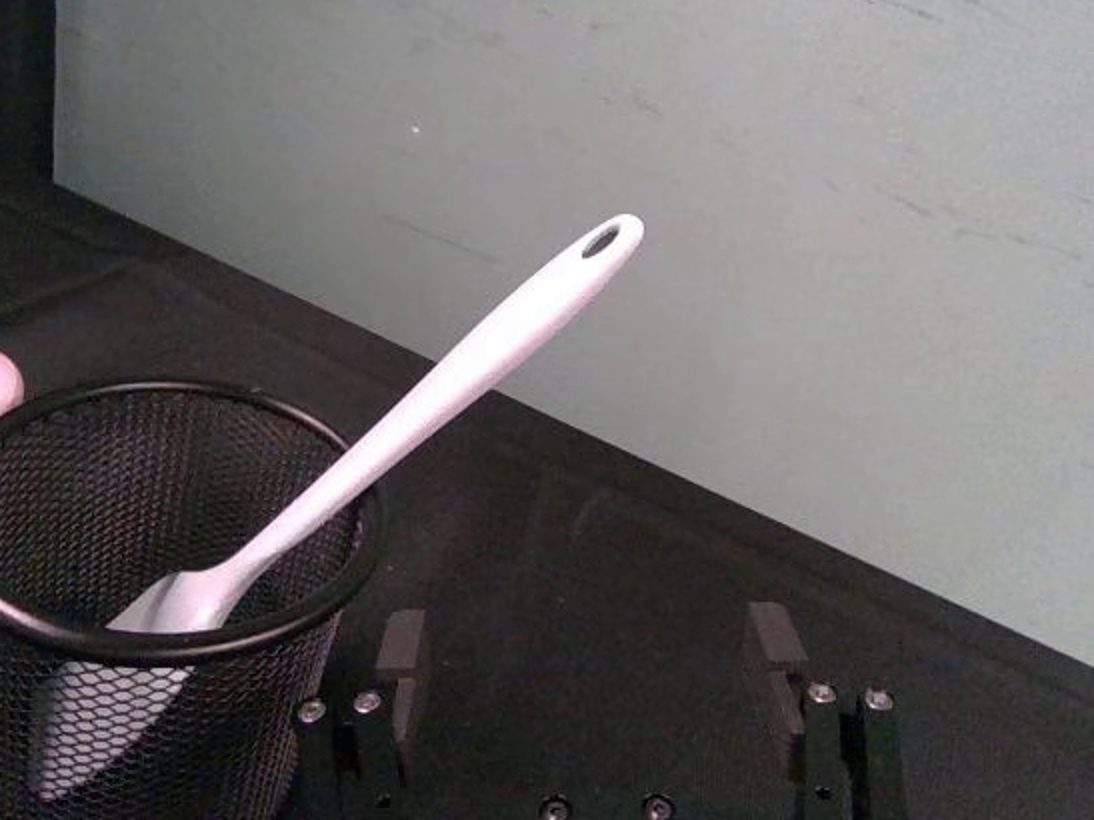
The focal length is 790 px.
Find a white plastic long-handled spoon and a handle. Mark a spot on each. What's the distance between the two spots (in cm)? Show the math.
White plastic long-handled spoon: at (189, 601), depth ~ 18.6 cm
Handle: at (571, 279), depth ~ 18.3 cm
Offset in the image plane ~ 11.9 cm
Depth offset = 18.6 - 18.3 = 0.3 cm
Straight-line distance = sqrt(offset in the image plane**2 + depth offset**2) = sqrt(11.9**2 + 0.3**2) = 11.9 cm
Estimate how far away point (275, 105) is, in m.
0.767
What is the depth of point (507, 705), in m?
0.292
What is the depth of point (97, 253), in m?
0.430
